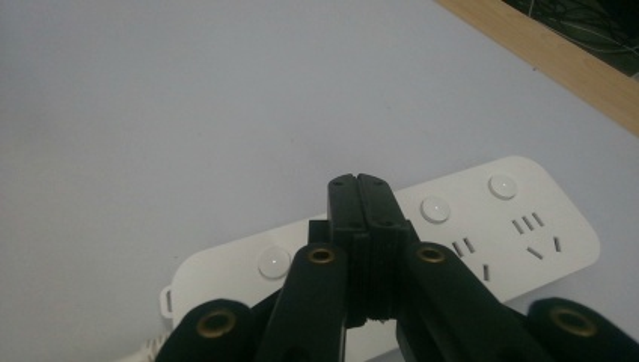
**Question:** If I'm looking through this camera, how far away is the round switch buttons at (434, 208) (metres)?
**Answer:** ~0.165 metres.

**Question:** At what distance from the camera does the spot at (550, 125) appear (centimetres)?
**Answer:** ~24.3 centimetres.

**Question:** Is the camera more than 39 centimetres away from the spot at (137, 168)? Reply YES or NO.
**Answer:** NO.

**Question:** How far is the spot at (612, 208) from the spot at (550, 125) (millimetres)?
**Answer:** ~70 millimetres.

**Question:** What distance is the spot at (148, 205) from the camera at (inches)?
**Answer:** ~7.6 inches.

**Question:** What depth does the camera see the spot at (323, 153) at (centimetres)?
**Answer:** ~22.0 centimetres.

